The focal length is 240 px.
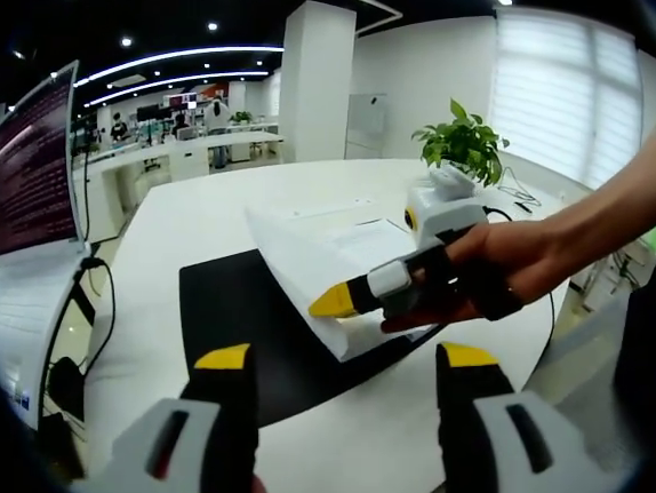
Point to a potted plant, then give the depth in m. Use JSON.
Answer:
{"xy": [464, 143], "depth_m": 0.772}

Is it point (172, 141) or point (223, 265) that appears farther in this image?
point (172, 141)

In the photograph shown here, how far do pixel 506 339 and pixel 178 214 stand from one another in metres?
0.81

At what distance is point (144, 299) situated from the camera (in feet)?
1.04

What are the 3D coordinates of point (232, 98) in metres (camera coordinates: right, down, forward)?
(-3.135, -4.619, 6.185)

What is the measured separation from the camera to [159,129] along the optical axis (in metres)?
3.93

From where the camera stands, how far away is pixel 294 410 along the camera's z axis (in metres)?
0.21

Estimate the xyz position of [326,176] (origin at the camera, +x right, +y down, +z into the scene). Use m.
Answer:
(-0.009, -0.279, 0.939)

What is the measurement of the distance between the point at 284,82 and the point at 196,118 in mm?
2464

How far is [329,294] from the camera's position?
0.21m

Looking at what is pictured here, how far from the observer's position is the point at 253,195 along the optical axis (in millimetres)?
735

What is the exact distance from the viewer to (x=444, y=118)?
229.2 centimetres

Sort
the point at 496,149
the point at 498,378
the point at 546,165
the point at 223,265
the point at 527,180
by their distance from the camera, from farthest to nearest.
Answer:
the point at 527,180, the point at 546,165, the point at 496,149, the point at 223,265, the point at 498,378

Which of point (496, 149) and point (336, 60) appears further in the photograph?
point (336, 60)

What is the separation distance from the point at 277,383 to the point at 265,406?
0.03m

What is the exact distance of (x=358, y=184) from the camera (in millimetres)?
867

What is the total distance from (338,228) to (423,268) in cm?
37.1

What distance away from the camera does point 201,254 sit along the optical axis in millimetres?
440
